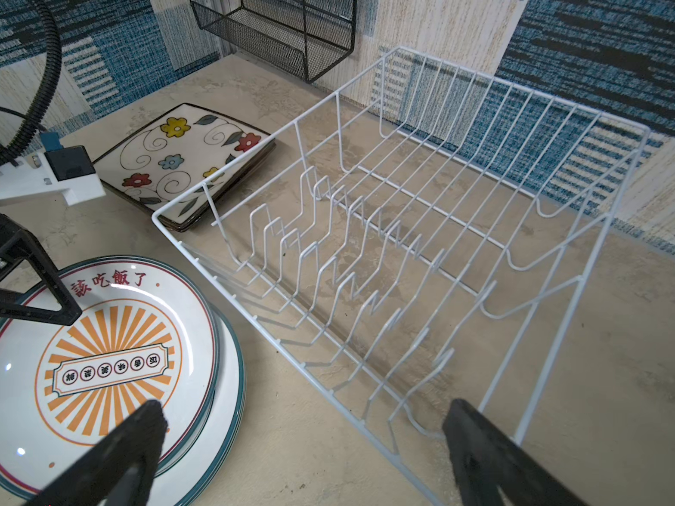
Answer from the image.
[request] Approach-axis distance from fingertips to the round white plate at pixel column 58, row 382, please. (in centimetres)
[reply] 14.2 centimetres
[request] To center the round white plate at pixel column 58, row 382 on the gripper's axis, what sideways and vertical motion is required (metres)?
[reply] 0.239 metres left and 0.146 metres down
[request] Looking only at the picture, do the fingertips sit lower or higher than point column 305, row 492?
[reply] Higher
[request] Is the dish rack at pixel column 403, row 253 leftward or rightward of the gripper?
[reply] Right
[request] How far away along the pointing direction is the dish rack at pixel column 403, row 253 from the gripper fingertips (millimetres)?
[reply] 283 millimetres
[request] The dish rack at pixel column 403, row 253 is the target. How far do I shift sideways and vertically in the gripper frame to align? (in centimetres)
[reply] 13.4 centimetres right and 8.5 centimetres down
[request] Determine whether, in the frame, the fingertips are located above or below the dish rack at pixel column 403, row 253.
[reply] Below
